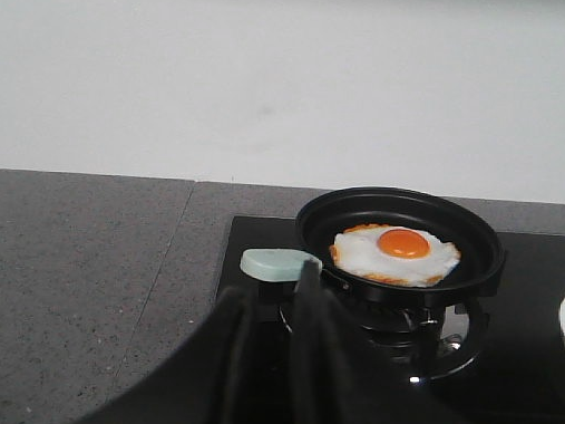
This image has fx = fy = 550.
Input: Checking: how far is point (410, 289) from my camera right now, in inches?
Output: 14.8in.
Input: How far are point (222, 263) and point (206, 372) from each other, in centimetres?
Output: approx 47.4cm
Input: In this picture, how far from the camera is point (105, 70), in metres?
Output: Roughly 0.663m.
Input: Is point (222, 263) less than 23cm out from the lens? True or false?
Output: False
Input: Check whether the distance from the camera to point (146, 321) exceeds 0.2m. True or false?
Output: True
